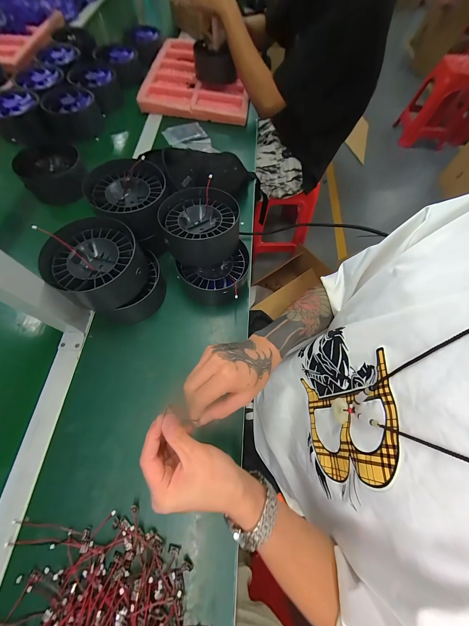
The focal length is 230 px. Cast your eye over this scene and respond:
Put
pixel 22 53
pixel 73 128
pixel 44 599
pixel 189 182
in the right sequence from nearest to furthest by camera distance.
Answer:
pixel 44 599 < pixel 189 182 < pixel 73 128 < pixel 22 53

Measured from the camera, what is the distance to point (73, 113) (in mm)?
629

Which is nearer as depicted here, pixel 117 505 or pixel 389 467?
pixel 389 467

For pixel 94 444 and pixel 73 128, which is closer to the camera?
pixel 94 444

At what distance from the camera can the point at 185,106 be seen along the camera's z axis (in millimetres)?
716

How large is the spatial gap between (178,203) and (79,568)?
0.564m

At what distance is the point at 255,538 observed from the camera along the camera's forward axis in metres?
0.232

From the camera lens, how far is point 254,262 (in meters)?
1.385

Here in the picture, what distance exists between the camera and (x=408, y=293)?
22.7cm

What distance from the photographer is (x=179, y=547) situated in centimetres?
31.0

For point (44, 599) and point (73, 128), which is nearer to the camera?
point (44, 599)

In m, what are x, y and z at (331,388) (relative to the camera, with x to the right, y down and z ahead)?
(0.131, 0.102, 0.306)

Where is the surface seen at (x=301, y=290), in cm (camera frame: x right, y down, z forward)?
(34.0, -11.7, 115.6)

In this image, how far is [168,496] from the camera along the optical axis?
205 millimetres

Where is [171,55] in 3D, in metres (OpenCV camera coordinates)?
(-0.238, -0.977, 0.862)

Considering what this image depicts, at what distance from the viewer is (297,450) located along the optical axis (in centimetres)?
37.7

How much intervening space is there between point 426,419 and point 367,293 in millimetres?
161

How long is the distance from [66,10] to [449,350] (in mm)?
2028

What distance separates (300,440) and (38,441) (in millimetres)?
413

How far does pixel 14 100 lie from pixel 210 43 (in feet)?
2.013

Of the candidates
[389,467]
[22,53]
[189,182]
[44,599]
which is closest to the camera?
[389,467]

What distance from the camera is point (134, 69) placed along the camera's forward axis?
766mm

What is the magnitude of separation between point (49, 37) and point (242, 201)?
96.6cm
